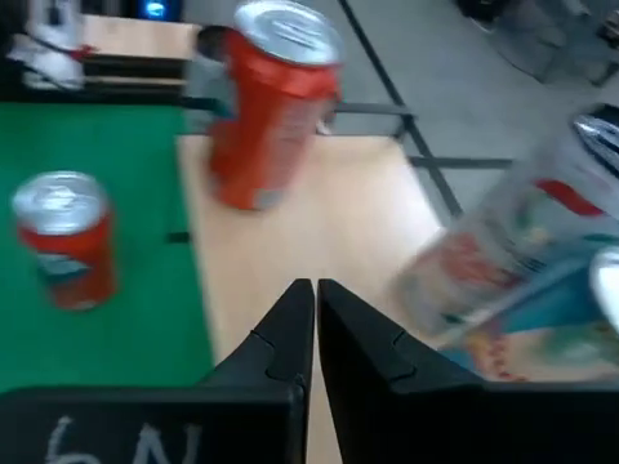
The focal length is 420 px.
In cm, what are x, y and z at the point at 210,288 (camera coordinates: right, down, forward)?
(-6.0, 3.4, 25.3)

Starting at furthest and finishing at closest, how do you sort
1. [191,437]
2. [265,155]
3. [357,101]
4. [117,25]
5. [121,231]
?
[357,101], [117,25], [121,231], [265,155], [191,437]

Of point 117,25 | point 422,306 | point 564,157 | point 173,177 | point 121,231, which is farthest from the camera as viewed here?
point 117,25

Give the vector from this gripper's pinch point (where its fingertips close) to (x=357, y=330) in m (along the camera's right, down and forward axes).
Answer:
(0.005, 0.000, -0.034)

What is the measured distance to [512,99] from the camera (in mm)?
2532

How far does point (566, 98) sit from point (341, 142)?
9.763ft

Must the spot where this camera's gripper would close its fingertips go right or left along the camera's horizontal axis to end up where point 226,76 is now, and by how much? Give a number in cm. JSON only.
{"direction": "left", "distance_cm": 4.7}

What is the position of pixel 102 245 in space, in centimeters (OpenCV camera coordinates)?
(-15.3, 1.0, 29.8)

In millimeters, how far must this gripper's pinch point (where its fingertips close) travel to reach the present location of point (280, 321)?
32

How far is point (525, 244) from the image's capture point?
0.653 feet

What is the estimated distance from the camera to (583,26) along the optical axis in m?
2.663

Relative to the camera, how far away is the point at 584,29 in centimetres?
266.5

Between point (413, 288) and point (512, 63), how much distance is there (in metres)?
3.053

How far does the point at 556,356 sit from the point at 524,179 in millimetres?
77

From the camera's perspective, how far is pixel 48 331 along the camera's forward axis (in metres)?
0.340

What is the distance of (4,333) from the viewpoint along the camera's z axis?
1.077ft

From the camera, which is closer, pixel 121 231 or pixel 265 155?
pixel 265 155

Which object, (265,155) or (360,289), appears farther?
(360,289)

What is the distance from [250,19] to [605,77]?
11.656ft

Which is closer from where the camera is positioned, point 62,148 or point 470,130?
point 62,148

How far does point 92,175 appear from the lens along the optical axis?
434 millimetres

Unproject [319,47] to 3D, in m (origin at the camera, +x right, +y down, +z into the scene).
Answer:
(0.005, -0.093, 0.210)

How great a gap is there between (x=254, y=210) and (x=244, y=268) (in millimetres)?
47

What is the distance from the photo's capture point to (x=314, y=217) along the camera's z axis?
1.010 ft

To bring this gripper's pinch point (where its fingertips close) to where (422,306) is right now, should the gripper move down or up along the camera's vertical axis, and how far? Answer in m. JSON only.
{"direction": "down", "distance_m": 0.029}

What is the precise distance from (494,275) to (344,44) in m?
2.370

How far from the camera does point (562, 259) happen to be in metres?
0.195
